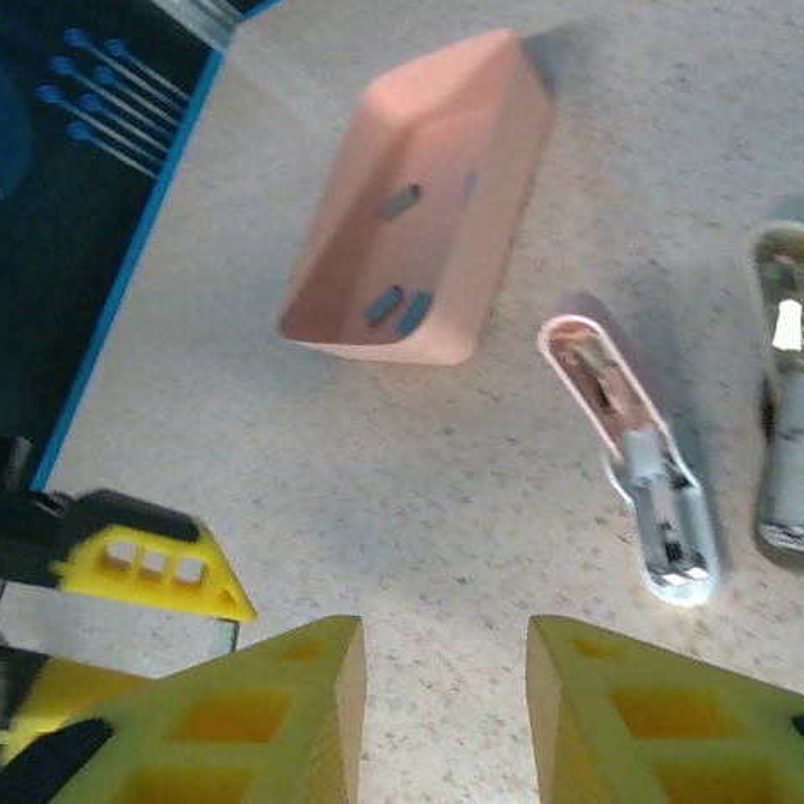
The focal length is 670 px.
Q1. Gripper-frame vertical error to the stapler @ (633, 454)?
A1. Down: 5.1 cm.

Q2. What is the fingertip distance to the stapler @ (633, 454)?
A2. Around 16.3 cm.

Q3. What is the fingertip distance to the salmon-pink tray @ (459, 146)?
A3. Around 36.4 cm.

